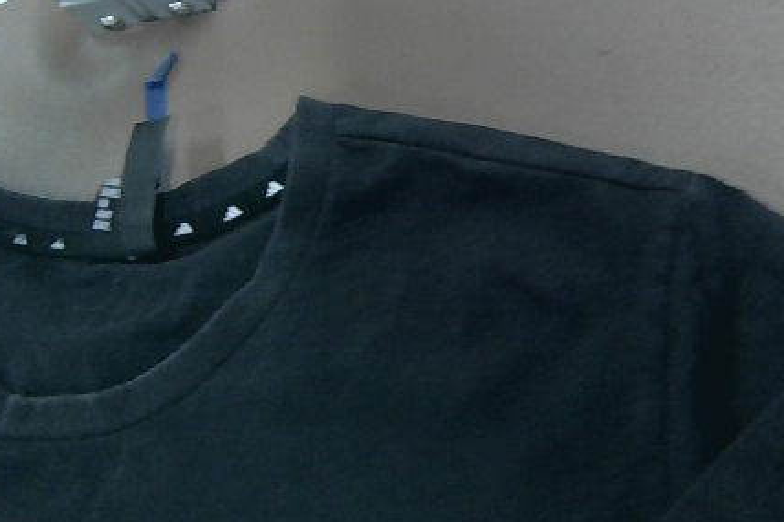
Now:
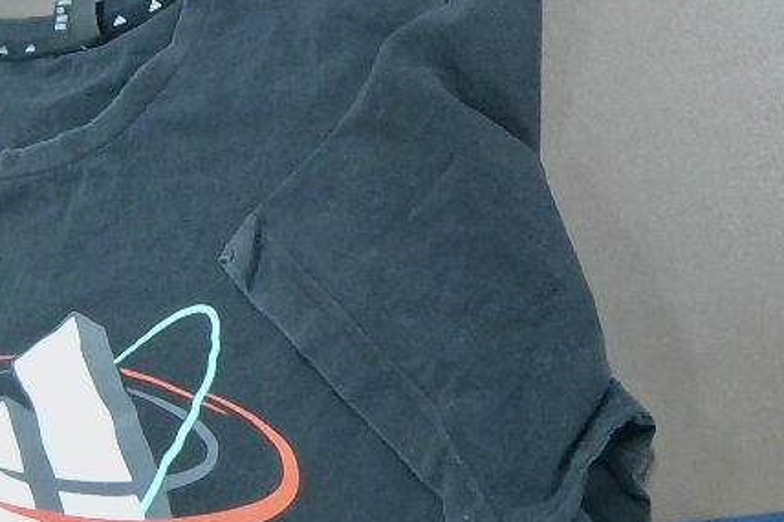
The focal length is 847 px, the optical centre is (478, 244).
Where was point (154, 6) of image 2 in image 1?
[232, 214]
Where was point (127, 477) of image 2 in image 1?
out of view
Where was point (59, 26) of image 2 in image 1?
[100, 224]
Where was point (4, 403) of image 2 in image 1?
out of view
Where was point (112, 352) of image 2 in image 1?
out of view
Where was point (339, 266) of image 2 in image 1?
out of view
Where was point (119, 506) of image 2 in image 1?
out of view
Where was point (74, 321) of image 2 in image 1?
out of view
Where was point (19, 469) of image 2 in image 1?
out of view
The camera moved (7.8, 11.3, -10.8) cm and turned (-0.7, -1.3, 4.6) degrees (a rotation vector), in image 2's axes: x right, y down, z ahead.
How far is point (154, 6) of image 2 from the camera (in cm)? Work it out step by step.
In image 1: (232, 214)
Lens distortion: small
Corrected for the turn = (232, 214) rotated by (0.7, 1.3, -4.6) degrees = (251, 223)
Disparity in y = 223 - 6 = 217 px
Pixels from centre = 223 - 244 = -21 px
Depth = (focal length * move down - pixels from centre * move ahead) / disparity = (847 * 11.3 - (-21) * (-10.8)) / 217 = (9571.1 - 226.8) / 217 = 9344.3 / 217 = 43.1 cm
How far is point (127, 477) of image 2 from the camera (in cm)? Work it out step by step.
In image 1: out of view, so can't triangulate
Depth: about 35.7 cm
